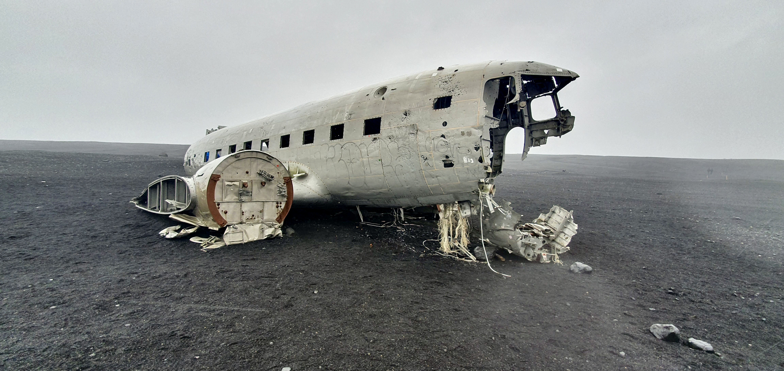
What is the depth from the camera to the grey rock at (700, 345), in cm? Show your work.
Edges: (688, 341), (713, 348)
Actual span parallel to the image plane ≈ 32.5 cm
Span in the image = sqrt((713 - 688)^2 + (348 - 341)^2) = 26 px
Focal length ≈ 280 px
Depth = focal length * actual span / span in the image = 280 * 32.5 / 26 = 350.0 cm
